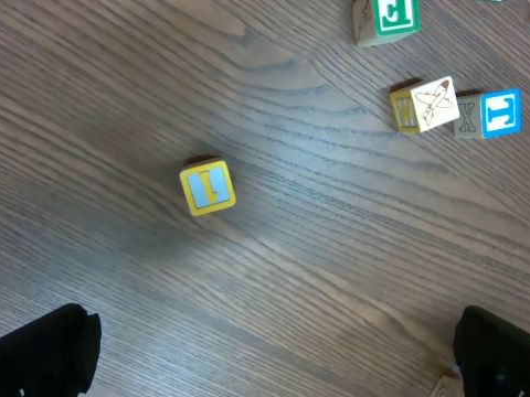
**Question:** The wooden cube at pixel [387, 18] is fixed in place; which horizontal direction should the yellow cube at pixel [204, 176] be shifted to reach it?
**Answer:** right

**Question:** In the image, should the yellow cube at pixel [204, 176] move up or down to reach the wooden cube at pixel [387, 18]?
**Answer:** up

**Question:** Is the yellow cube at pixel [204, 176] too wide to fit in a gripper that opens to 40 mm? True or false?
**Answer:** false

